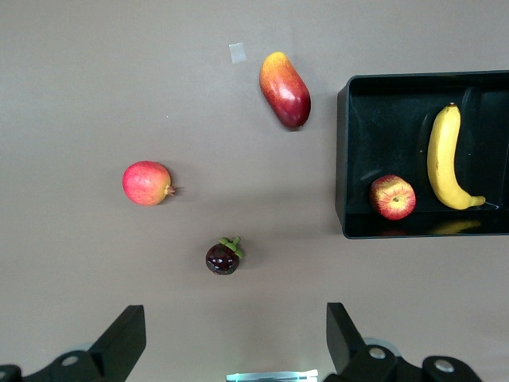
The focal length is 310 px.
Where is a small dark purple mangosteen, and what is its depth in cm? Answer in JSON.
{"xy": [223, 257], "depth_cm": 53.7}
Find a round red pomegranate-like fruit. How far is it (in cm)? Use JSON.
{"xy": [147, 183], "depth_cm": 50.2}
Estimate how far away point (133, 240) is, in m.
0.594
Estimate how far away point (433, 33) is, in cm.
49.8
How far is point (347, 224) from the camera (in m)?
0.523
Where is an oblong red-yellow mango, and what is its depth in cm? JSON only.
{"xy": [285, 90], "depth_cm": 47.1}
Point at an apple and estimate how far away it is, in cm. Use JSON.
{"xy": [392, 197], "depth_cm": 49.9}
